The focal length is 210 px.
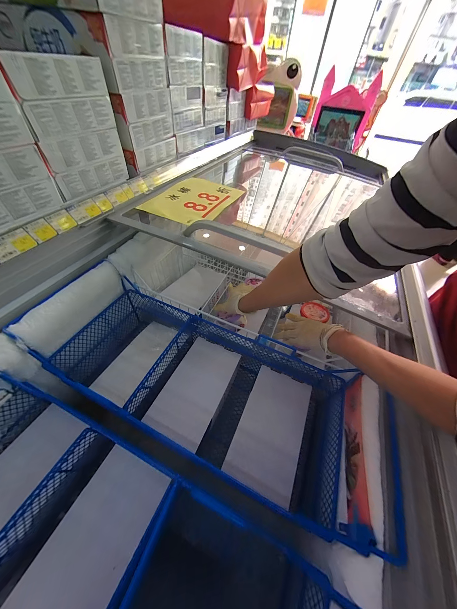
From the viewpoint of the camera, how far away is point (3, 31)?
1.623ft

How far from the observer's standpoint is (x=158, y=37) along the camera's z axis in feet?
1.785

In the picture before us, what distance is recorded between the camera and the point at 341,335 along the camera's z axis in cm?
40.3

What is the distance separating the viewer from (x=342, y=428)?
1.289 ft

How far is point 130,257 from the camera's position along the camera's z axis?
1.825ft

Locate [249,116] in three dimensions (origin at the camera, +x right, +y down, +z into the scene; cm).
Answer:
(11.7, -104.2, 115.0)

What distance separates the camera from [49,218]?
0.425 m

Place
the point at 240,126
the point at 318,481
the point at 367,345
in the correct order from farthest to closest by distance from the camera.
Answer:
the point at 240,126
the point at 318,481
the point at 367,345

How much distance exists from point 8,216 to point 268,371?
65.3 centimetres

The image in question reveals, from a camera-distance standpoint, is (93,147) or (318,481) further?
(93,147)

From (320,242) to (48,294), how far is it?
528 millimetres

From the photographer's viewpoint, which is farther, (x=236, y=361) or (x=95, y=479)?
(x=236, y=361)

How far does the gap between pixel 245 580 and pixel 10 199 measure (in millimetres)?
838

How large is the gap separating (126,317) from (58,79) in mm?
523

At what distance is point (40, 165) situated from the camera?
416 millimetres

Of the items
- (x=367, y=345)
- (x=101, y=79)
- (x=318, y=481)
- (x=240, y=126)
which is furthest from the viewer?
(x=240, y=126)

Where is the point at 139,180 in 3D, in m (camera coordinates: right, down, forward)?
(-0.259, -0.359, 0.602)

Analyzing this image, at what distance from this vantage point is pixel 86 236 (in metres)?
0.482

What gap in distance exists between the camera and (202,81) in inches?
30.00

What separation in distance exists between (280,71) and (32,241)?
7.932 ft

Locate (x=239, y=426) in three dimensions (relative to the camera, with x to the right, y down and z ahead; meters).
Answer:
(0.025, 0.275, 0.468)

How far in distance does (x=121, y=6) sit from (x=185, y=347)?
0.750 m
